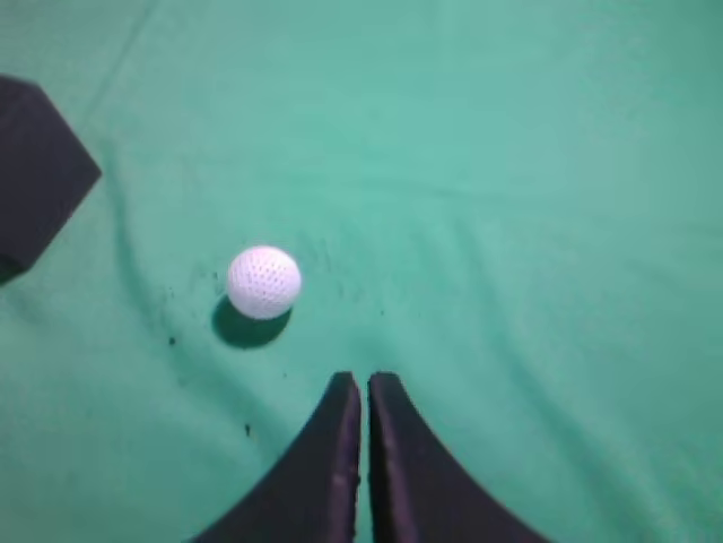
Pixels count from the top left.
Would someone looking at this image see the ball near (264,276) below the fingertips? no
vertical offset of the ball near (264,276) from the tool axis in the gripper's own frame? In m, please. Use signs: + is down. +0.055
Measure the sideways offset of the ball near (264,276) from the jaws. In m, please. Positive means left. +0.045
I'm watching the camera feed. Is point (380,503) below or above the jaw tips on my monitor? below
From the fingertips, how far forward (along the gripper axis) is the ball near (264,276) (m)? 0.153
